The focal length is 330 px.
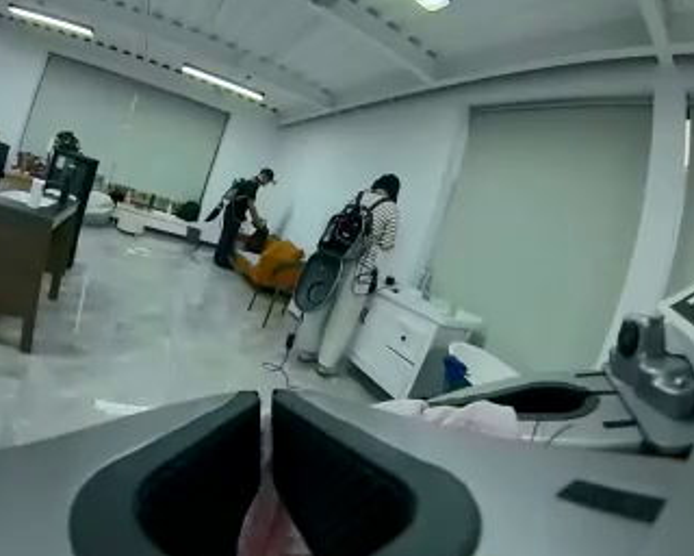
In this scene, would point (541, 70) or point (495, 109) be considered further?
point (495, 109)

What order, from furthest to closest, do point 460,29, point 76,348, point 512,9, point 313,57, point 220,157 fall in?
point 220,157 → point 313,57 → point 460,29 → point 512,9 → point 76,348

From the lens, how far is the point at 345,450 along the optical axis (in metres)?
0.083

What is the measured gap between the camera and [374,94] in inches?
134.93

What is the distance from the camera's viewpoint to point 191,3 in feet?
7.509

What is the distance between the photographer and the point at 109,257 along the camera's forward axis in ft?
9.466

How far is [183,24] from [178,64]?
0.946 m

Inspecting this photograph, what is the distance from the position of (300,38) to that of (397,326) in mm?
2870

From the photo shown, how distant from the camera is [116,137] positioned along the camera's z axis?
3.542 metres

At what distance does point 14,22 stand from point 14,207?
14.667 feet

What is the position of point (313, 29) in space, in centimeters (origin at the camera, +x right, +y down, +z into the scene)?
(-20.9, -233.9, 259.7)

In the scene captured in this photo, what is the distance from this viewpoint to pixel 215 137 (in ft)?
13.997

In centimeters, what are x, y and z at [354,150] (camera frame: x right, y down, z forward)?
(13.1, -149.4, 377.0)

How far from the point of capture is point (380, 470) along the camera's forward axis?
3.12 inches

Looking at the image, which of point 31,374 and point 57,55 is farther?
point 57,55

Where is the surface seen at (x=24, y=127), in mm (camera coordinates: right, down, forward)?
(-4308, -1985, 2797)

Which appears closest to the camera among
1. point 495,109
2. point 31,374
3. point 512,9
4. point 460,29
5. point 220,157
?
point 31,374

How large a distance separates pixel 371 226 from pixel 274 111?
10.724ft

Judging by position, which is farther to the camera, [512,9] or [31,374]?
[512,9]

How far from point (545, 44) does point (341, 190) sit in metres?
2.525

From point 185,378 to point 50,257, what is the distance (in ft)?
4.147

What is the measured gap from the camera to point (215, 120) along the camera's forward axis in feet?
13.723

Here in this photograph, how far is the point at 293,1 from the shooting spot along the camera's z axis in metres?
2.193
